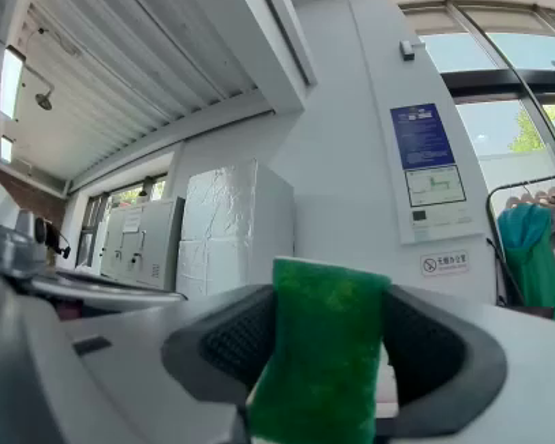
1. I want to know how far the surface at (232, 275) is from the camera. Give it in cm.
81 cm
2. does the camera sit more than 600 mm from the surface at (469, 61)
Yes
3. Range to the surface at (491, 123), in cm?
96 cm
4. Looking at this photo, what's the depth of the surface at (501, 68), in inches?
33 in
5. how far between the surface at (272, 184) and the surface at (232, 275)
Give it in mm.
438 mm
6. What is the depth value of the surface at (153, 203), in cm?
118 cm
